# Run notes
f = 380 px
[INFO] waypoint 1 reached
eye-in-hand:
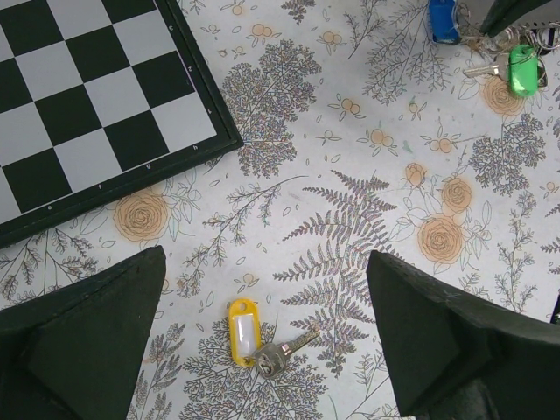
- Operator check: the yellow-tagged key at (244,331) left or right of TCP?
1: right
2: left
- 2
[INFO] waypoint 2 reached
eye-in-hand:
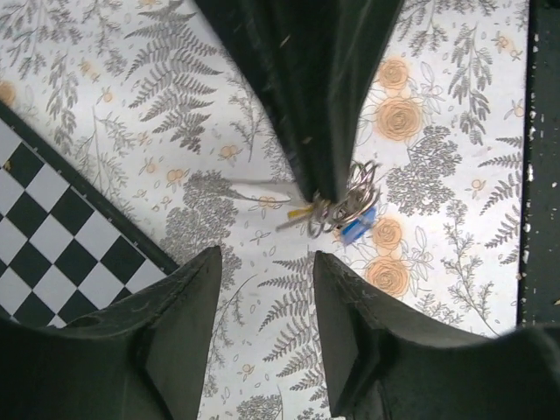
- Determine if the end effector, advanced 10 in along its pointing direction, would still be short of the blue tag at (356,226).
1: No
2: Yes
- 1
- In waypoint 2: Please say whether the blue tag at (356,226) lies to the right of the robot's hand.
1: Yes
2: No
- 1
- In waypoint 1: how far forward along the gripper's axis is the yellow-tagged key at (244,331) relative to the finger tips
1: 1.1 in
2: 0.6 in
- 1
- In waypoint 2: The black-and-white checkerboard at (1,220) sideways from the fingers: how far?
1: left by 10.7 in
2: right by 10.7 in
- 1
